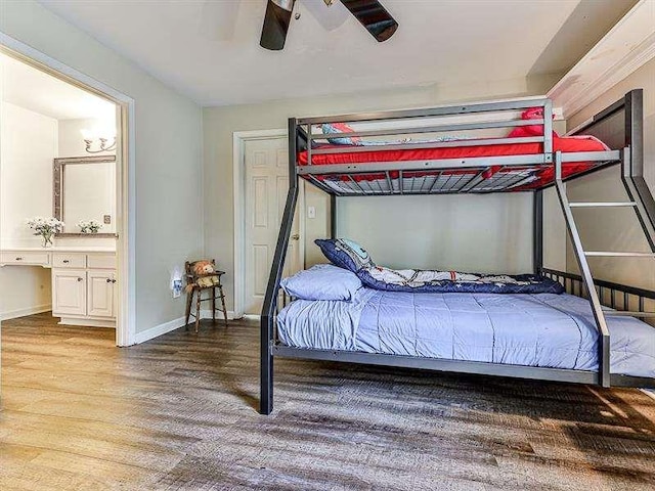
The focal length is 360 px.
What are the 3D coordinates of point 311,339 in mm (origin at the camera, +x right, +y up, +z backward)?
(-88, -517, -1968)

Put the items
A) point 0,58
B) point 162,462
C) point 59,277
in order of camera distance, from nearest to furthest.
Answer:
point 162,462
point 0,58
point 59,277

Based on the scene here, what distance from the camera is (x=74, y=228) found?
4.34 metres

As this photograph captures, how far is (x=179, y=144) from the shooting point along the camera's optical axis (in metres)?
3.71

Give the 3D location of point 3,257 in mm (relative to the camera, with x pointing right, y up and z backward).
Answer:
(-3496, -127, -3848)

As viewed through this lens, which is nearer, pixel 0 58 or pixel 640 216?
pixel 640 216

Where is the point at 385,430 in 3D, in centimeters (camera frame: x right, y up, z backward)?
(28, -90, -174)

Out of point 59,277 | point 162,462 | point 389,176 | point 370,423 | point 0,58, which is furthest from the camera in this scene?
point 59,277

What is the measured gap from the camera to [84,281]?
12.1ft

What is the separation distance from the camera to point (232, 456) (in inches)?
60.4

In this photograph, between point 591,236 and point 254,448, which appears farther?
point 591,236

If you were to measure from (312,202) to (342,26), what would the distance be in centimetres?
170

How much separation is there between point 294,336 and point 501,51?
270cm

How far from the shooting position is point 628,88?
2.36m

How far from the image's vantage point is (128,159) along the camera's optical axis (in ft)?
10.1

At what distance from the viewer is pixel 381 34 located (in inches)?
88.4

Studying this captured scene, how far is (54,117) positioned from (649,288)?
19.4 ft

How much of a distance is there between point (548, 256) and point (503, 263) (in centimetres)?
39

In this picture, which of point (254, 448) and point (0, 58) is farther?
point (0, 58)

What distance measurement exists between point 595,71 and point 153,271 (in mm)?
3905

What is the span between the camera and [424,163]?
6.59 feet

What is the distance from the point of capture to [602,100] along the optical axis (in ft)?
8.80

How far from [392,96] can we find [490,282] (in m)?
2.03
